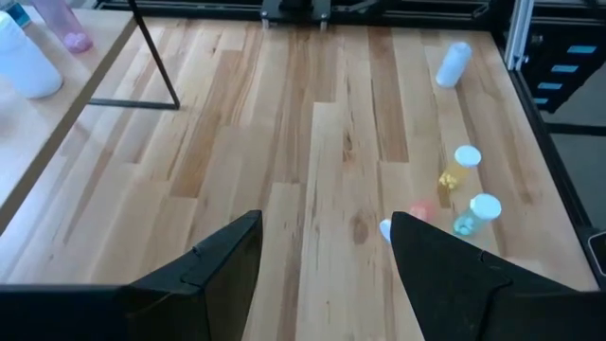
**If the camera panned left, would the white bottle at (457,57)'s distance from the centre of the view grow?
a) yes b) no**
a)

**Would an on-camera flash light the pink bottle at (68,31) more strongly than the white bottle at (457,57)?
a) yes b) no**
a)

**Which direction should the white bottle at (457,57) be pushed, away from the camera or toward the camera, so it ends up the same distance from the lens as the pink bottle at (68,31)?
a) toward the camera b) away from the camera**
a)

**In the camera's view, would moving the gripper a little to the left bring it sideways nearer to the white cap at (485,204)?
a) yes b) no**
b)

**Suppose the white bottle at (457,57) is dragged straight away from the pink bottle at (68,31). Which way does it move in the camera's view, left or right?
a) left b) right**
b)

